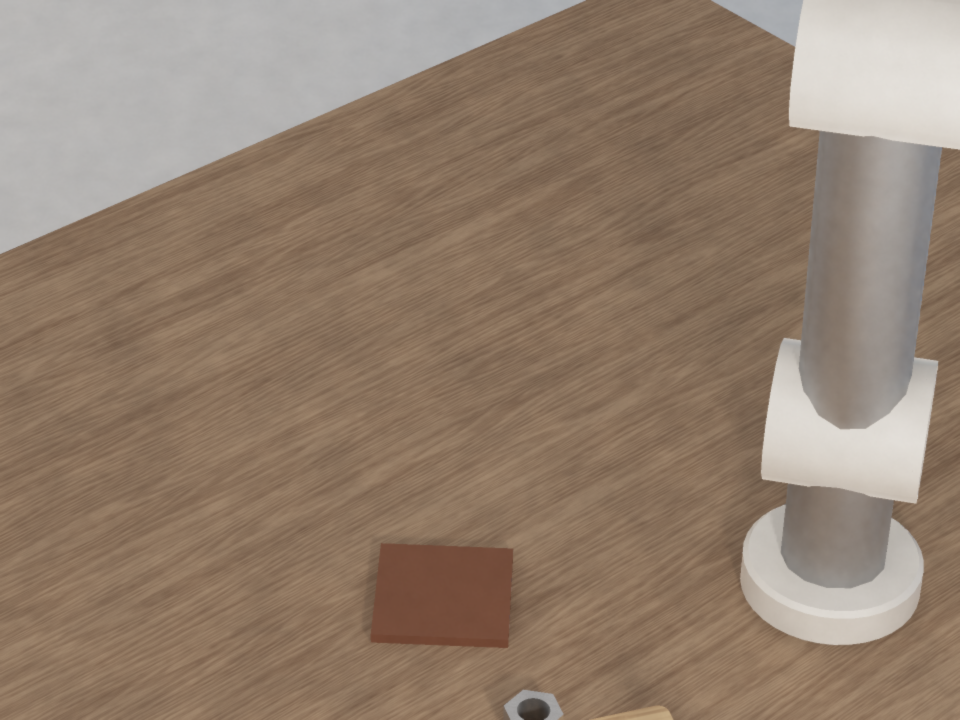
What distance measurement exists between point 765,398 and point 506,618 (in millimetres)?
363

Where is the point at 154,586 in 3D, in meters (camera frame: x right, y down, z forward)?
(-0.253, 0.176, 2.114)

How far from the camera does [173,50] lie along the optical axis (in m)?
4.287

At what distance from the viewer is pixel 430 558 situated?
6.994 ft

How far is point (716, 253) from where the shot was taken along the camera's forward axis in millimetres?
2482

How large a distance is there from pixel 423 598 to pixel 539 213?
54.9 centimetres

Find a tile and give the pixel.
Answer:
[443,595]

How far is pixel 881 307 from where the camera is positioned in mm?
1879

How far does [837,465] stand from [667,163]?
2.219 feet

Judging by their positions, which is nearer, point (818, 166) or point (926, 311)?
point (818, 166)

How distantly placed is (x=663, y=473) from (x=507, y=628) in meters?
0.236

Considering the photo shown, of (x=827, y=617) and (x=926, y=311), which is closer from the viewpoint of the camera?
(x=827, y=617)

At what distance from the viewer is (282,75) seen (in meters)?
4.232

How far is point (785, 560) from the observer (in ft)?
6.863

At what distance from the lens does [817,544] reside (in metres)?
2.051

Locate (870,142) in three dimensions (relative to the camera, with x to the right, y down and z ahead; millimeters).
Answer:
(255, -142, 1772)

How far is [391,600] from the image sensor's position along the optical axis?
6.865 feet

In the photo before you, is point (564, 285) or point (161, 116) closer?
point (564, 285)
